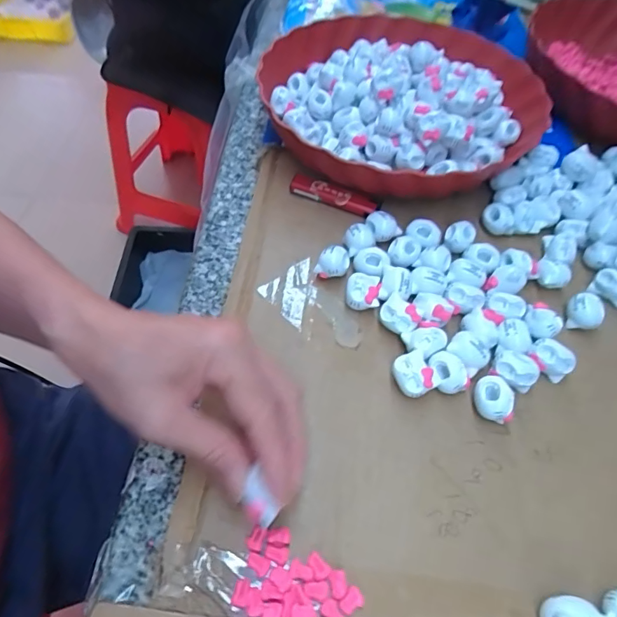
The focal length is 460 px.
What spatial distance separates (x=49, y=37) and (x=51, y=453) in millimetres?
1868

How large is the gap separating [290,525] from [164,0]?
0.804m

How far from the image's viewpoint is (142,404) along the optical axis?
20.7cm

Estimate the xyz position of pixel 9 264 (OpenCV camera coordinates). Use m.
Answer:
(-0.177, -0.026, 0.262)

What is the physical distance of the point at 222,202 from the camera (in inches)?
15.04

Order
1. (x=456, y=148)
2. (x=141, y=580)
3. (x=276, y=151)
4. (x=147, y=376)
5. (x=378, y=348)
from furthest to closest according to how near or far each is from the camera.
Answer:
(x=276, y=151), (x=456, y=148), (x=378, y=348), (x=141, y=580), (x=147, y=376)

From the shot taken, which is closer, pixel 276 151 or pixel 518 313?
pixel 518 313

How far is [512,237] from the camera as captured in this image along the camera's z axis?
1.231 ft

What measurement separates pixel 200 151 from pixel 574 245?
2.652 feet

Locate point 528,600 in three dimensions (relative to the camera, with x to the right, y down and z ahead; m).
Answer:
(0.106, 0.142, 0.234)

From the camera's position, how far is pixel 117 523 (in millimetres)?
242

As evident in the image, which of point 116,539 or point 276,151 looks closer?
point 116,539

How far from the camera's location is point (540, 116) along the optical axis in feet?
1.293

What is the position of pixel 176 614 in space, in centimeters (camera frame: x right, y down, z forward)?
(-6.3, 14.4, 21.6)

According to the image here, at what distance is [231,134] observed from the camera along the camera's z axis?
0.436 m

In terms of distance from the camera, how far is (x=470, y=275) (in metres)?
0.329

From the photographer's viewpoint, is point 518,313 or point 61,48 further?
point 61,48

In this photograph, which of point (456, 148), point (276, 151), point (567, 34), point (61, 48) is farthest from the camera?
point (61, 48)

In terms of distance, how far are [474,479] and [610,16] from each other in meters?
0.554

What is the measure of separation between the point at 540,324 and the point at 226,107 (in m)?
0.397

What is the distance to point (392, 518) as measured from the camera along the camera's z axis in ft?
0.823

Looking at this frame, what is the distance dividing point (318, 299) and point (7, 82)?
2016mm

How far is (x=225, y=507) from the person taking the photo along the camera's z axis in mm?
246
